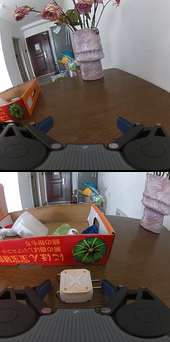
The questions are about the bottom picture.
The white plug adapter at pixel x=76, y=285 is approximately 0.042 m in width.
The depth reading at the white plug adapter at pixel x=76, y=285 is 0.126 m.
